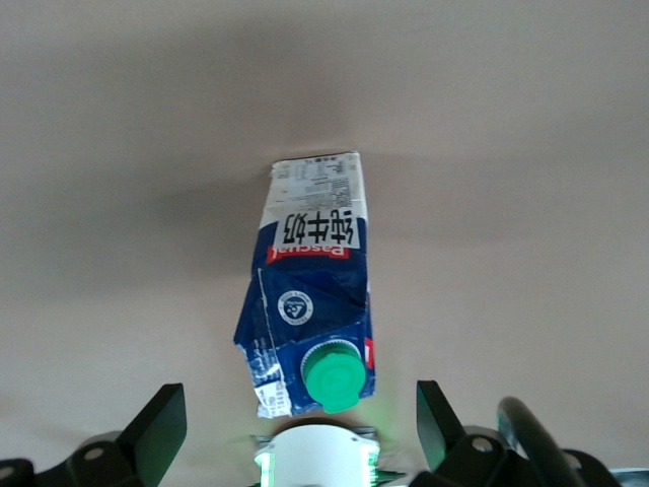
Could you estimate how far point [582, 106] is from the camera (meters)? Approx. 0.318m
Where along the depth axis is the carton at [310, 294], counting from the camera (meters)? Approx. 0.201m
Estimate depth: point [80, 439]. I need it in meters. Approx. 0.591m
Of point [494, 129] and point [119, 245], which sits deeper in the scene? Point [119, 245]
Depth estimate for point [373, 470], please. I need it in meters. Approx. 0.654m
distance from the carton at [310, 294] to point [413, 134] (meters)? Approx. 0.193m
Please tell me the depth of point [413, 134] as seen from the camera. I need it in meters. Approx. 0.330m
